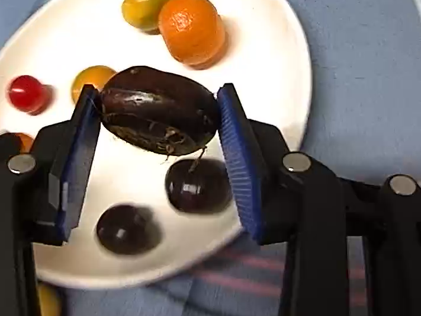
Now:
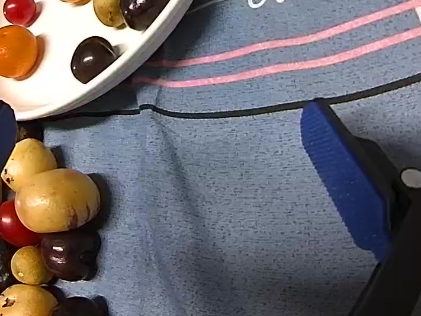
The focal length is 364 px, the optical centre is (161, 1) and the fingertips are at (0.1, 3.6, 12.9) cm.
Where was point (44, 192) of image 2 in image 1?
out of view
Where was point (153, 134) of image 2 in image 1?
out of view
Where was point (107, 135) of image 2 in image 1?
[125, 300]
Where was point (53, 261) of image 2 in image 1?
out of view
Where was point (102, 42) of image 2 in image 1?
[138, 221]
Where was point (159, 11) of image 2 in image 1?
[213, 212]
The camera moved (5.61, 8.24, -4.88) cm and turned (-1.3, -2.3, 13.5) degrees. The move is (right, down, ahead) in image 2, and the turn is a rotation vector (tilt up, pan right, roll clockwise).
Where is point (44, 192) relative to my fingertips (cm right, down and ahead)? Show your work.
Same point in image 1: out of view, so can't triangulate
Estimated depth ≈ 15.4 cm
Right of the camera ≈ -5.7 cm
Down from the camera ≈ 9.3 cm
Offset = (right, down, depth) - fingertips = (-5.7, 9.3, 15.4) - (0.1, 3.6, 12.9) = (-5.8, 5.7, 2.5) cm
Between the fingers? no
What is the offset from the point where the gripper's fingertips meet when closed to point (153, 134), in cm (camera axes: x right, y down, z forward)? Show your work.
Same point in image 1: out of view, so can't triangulate
Estimated depth ≈ 17.7 cm
Right of the camera ≈ -0.4 cm
Down from the camera ≈ 6.8 cm
Offset = (right, down, depth) - fingertips = (-0.4, 6.8, 17.7) - (0.1, 3.6, 12.9) = (-0.5, 3.2, 4.8) cm
Between the fingers? no
